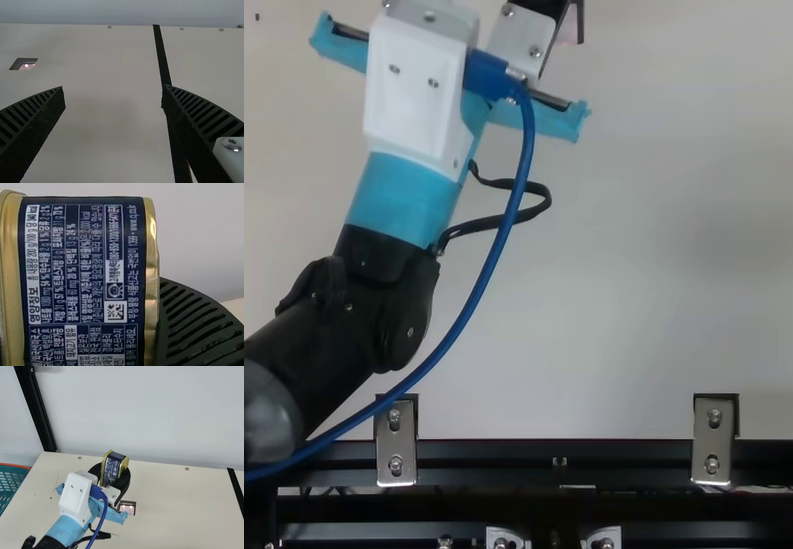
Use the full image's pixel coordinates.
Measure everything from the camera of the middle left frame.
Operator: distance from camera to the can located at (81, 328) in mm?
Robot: 99
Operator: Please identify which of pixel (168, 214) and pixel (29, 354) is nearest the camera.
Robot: pixel (29, 354)
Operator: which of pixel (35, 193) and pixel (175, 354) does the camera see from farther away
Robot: pixel (35, 193)
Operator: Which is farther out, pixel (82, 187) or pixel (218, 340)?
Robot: pixel (82, 187)
